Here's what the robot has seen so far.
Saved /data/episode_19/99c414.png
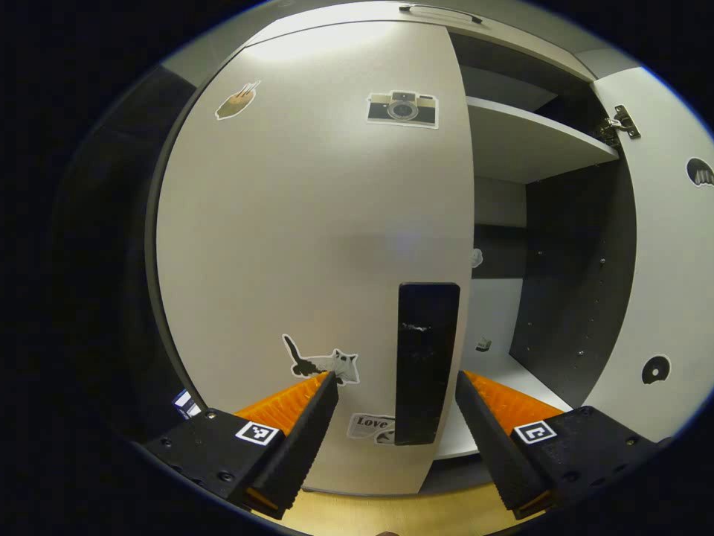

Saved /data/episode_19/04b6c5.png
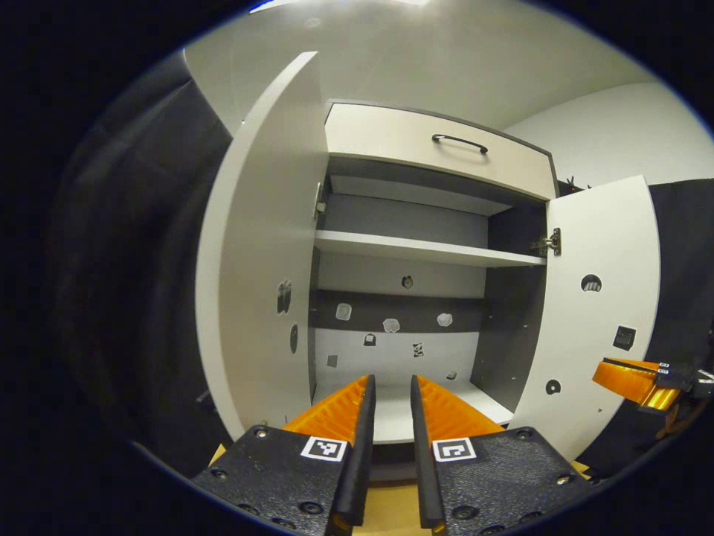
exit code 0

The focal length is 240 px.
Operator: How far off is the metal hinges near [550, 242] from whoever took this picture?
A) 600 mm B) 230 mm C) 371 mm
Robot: C
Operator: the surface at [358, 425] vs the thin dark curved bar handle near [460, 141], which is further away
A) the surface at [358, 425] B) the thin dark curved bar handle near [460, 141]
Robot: B
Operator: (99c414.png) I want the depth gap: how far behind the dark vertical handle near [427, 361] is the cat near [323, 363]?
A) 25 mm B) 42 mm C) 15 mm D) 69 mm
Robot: B
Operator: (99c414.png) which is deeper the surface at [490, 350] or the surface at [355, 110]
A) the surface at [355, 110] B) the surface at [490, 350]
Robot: B
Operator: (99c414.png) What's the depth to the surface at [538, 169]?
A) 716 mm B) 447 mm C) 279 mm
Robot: C
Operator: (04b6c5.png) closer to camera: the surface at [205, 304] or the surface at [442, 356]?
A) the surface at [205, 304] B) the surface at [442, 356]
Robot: A
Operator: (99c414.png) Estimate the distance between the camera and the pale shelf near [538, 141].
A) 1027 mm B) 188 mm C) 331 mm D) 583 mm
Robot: B
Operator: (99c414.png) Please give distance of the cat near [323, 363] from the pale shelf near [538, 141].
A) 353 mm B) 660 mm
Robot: A
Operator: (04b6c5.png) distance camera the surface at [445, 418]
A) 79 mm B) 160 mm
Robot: A
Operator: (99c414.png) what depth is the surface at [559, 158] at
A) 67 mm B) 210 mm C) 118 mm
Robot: B
